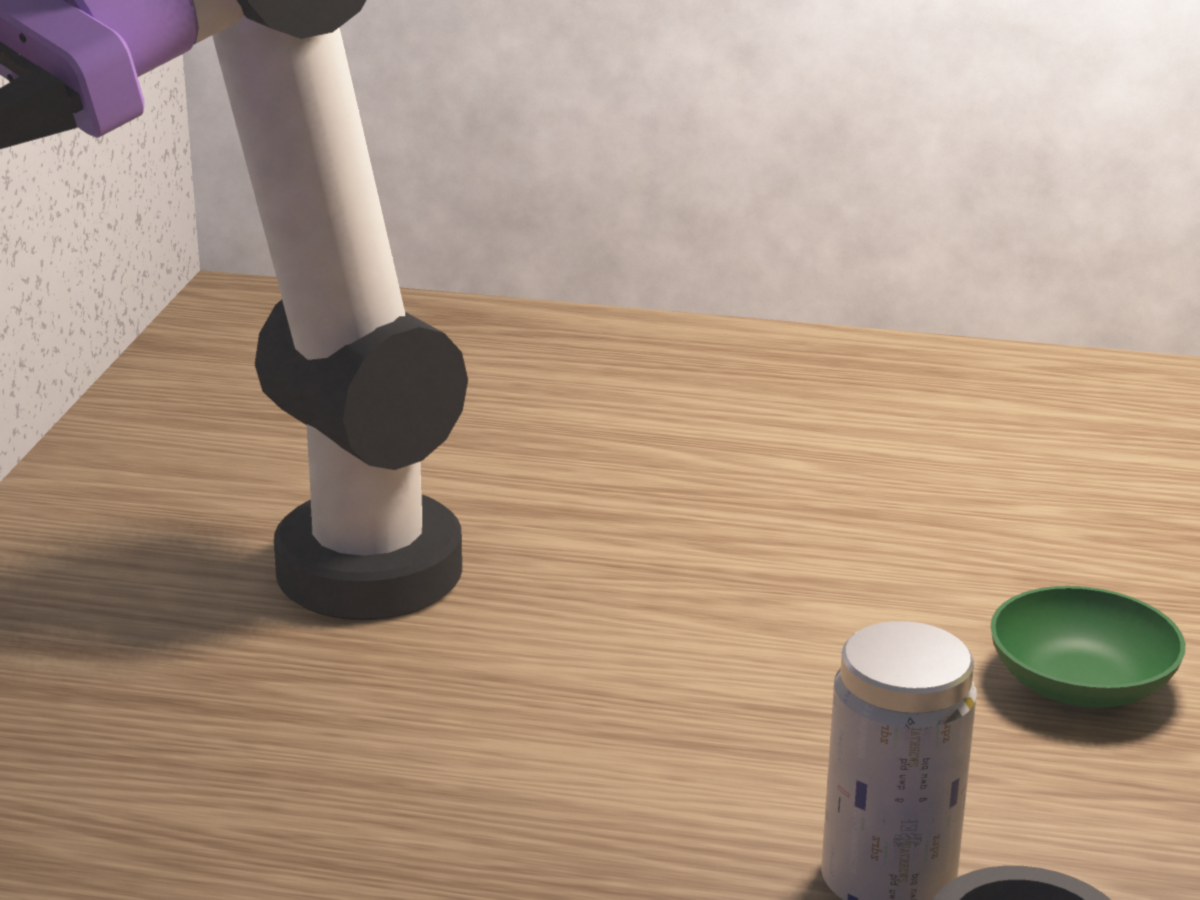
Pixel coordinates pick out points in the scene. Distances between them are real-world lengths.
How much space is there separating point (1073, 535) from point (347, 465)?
0.498 meters

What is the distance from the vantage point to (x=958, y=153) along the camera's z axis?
1711 mm

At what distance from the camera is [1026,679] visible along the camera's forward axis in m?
1.282

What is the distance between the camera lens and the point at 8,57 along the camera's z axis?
113.3 centimetres

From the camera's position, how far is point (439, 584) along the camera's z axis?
4.562 feet

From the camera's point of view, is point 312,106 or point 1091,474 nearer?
point 312,106

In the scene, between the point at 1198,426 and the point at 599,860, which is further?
the point at 1198,426

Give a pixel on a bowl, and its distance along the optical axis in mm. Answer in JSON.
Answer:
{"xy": [1087, 645], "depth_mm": 1351}

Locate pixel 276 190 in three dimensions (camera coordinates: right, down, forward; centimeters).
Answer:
(-18.6, -14.9, 125.6)

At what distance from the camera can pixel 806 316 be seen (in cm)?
179.7

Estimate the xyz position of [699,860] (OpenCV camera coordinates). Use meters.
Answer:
(0.053, 0.219, 1.166)

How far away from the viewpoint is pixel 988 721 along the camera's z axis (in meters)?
1.285

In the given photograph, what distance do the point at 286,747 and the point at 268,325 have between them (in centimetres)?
27.1

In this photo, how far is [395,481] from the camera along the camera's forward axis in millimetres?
1367

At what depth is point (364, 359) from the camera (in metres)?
1.296

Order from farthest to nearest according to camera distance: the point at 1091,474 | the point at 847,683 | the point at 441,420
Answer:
the point at 1091,474 > the point at 441,420 > the point at 847,683

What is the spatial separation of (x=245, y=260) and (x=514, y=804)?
0.799 m

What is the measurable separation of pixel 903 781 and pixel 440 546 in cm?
41.4
